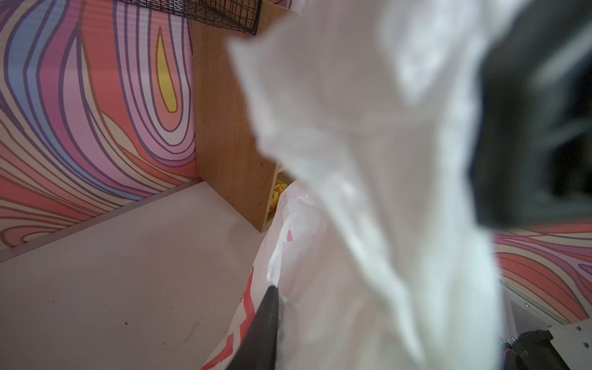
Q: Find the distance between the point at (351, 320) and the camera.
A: 8.1 centimeters.
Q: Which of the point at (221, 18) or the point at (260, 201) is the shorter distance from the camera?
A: The point at (221, 18).
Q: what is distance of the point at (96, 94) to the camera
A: 35.5 centimeters.
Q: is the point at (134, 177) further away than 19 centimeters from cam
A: Yep.
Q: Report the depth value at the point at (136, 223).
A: 43.3 centimeters.
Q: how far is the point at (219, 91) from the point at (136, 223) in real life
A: 31.0 centimeters.
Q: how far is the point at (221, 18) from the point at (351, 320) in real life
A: 43.3 centimeters.
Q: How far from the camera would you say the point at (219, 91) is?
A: 41.8 centimeters.
